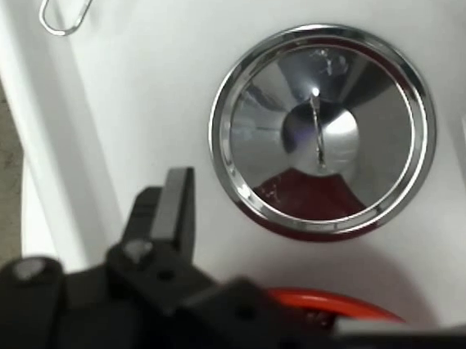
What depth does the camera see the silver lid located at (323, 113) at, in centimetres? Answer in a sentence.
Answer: The z-distance from the camera to the silver lid located at (323, 113) is 26.6 centimetres.
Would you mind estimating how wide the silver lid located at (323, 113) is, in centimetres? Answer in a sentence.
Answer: A grasp on the silver lid located at (323, 113) requires a jaw opening of about 9.9 centimetres.
